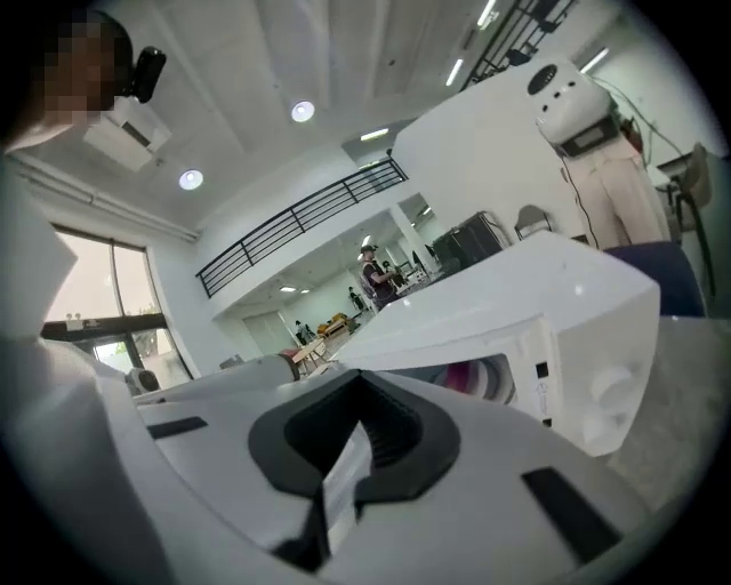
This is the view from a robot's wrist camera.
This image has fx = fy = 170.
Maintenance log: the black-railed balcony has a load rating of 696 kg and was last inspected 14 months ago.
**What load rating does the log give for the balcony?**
696 kg

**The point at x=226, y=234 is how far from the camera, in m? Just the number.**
3.47

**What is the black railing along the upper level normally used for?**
Keeping people from falling

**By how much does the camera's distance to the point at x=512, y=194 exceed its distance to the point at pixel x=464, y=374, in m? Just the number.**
1.57

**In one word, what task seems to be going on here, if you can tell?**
Unclear

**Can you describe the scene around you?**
I'm in a bright, white-walled indoor space with a high ceiling, round and strip lights, and an upper level with a black railing. Close to me are a black gripper and a large white open-sided object, with a person partly in view at the upper left. Farther back, someone in a cap and dark top is standing, and there are tall windows on the left.

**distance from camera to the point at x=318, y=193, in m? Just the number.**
3.86

